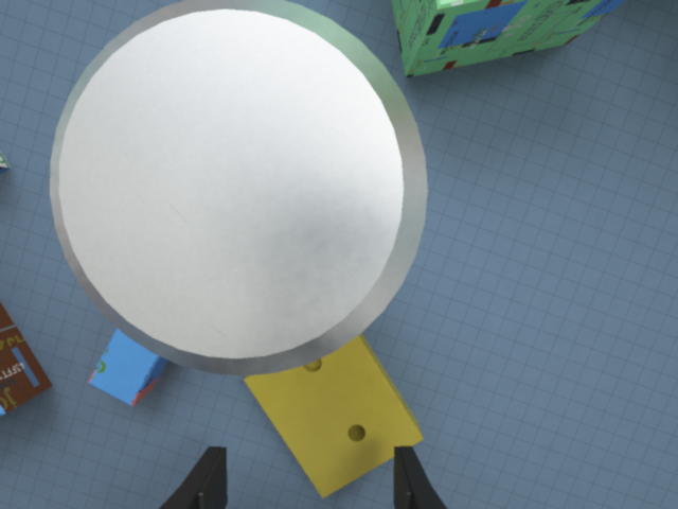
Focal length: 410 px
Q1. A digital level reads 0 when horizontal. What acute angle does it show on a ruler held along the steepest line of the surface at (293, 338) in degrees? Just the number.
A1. 0

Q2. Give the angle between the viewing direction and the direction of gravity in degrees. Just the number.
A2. 5

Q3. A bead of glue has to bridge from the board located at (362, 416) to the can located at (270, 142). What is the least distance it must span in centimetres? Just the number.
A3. 2

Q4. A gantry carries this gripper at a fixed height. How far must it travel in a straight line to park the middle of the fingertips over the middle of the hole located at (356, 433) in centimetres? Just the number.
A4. 2

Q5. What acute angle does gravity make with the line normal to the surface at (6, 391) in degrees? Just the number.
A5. 90

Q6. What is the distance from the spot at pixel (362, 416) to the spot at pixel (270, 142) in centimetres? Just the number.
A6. 15

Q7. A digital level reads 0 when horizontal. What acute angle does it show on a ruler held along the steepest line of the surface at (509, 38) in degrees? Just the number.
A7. 90

